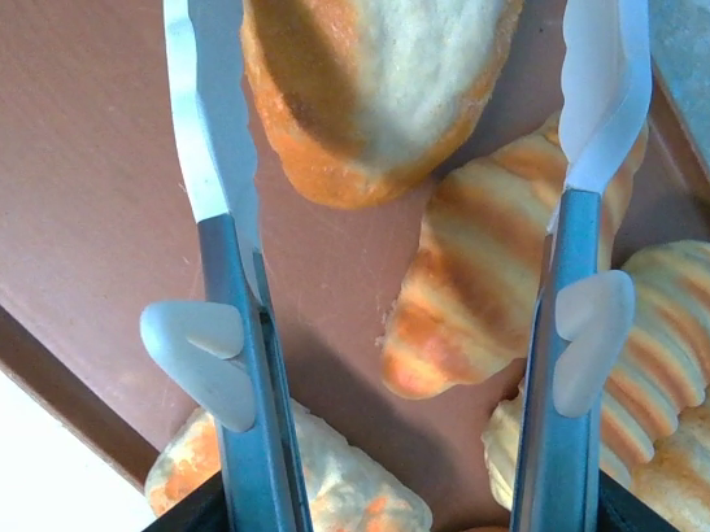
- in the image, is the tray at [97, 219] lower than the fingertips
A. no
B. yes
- A
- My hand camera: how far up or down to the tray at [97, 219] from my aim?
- 0.018 m up
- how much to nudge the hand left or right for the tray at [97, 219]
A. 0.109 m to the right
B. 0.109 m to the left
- B
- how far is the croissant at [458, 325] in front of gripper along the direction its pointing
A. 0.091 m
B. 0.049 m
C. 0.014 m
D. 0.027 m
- A
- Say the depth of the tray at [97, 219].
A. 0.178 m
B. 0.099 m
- A
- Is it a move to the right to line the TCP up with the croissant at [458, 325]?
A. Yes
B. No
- A
